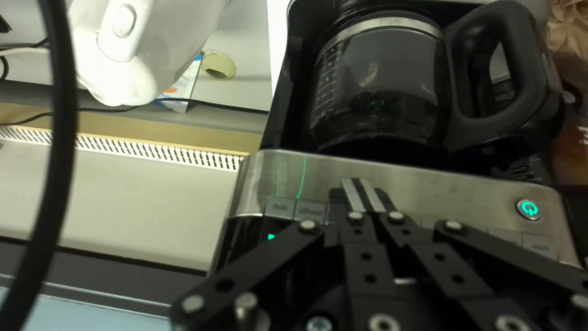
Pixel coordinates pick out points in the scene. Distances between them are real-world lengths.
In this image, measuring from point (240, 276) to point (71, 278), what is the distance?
1.933 feet

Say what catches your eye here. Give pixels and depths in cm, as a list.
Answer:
- button (529,210): 17.7 cm

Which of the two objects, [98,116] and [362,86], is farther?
[98,116]

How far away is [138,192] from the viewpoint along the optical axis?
2.149ft

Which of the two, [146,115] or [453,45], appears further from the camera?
[146,115]

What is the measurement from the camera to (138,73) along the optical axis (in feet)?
1.19

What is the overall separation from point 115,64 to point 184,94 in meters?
0.36

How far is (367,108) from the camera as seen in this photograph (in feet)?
0.84

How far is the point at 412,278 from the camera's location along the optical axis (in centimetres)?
10.3

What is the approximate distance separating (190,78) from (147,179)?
22.1cm

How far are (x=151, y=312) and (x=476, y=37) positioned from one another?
558mm

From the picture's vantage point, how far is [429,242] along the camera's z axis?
0.347ft

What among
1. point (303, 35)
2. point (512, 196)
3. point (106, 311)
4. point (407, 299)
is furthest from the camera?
point (106, 311)

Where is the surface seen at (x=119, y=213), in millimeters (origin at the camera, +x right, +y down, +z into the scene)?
(-326, 87, 628)

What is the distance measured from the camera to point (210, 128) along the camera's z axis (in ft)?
2.30

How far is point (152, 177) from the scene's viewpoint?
67.5 cm

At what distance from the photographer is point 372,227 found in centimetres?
12.3

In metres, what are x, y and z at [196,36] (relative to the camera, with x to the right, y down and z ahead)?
(-0.125, -0.167, 0.431)
